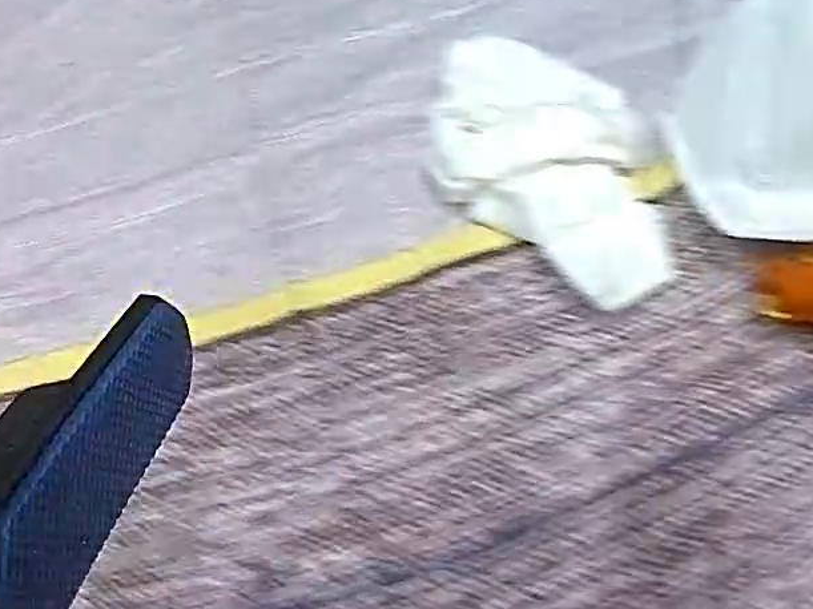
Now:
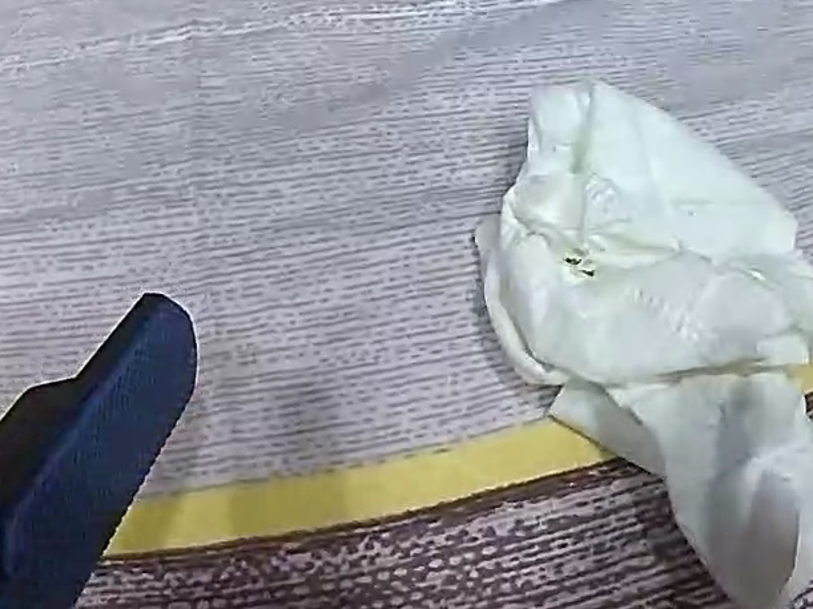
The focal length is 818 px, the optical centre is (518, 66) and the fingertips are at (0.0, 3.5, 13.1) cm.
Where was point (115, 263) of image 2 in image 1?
[206, 190]
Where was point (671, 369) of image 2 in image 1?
[524, 166]
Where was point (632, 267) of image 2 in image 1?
[502, 120]
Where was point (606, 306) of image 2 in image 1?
[492, 148]
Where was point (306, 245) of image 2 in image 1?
[321, 160]
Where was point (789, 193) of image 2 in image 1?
[628, 84]
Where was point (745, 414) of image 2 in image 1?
[584, 195]
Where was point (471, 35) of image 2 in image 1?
[416, 37]
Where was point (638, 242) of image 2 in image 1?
[506, 108]
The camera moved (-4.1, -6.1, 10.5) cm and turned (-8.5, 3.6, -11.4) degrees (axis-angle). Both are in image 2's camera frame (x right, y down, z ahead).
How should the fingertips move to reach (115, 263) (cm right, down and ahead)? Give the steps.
Match in image 1: (206, 190)
Lens distortion: large, but it has little effect on this depth
Without the rotation = (206, 190) rotated by (8.5, -3.6, 11.4) degrees = (141, 0)
Disparity in y = 0 - 263 = -263 px
Pixels from centre = 0 - 66 = -66 px
Depth = (focal length · move down - pixels from centre · move ahead) / disparity = (818 · (-6.1) - (-66) · 10.5) / (-263) = (-4989.8 - (-693)) / (-263) = -4296.8 / (-263) = 16.3 cm
Right of the camera ≈ -9.0 cm
Down from the camera ≈ 4.4 cm
From the fingertips = (right, down, depth) - fingertips = (-9.0, 4.4, 16.3) - (0.0, 3.5, 13.1) = (-9.0, 0.9, 3.2) cm
If I closed now, would that point be between the fingertips? no
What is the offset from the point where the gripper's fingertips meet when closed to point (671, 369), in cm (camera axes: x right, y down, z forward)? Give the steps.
Match in image 1: (524, 166)
Lens distortion: large, but it has little effect on this depth
Without the rotation = (524, 166) rotated by (8.5, -3.6, 11.4) degrees = (465, 39)
Disparity in y = 39 - 369 = -330 px
Pixels from centre = 39 - 66 = -27 px
Depth = (focal length · move down - pixels from centre · move ahead) / disparity = (818 · (-6.1) - (-27) · 10.5) / (-330) = (-4989.8 - (-283.5)) / (-330) = -4706.3 / (-330) = 14.3 cm
Right of the camera ≈ 2.8 cm
Down from the camera ≈ 5.6 cm
From the fingertips = (right, down, depth) - fingertips = (2.8, 5.6, 14.3) - (0.0, 3.5, 13.1) = (2.8, 2.1, 1.2) cm
If I closed now, would that point be between the fingertips? no
